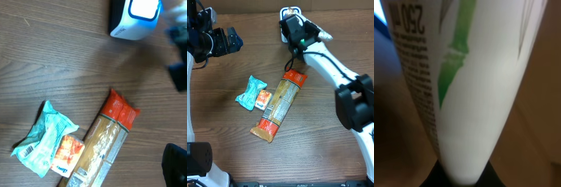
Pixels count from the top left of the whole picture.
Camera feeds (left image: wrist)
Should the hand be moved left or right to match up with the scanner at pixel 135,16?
The answer is right.
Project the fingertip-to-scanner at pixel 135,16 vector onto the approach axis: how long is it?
0.312 meters forward.
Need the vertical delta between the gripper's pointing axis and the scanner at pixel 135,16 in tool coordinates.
Nudge it 0.059 meters up.
